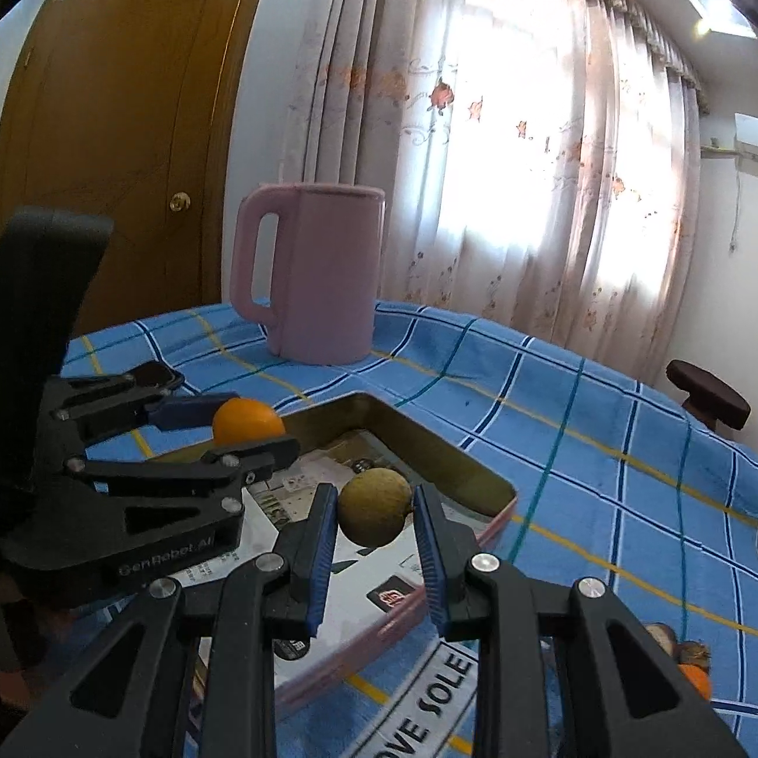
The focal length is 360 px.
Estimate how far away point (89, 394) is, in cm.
13.3
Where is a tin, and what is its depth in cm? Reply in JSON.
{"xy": [491, 484], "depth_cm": 20.6}
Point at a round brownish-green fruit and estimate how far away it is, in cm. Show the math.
Pixel: (376, 507)
Edge pixels: (339, 491), (406, 519)
Apparent span = sqrt((406 - 339)^2 + (519 - 491)^2) = 73 px
True span: about 2.3 cm
Distance from the camera = focal length * true span / apparent span = 360 * 2.3 / 73 = 11.3 cm
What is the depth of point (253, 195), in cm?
31.2
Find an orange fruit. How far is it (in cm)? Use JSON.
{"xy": [246, 420], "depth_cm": 16.5}
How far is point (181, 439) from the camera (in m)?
0.26
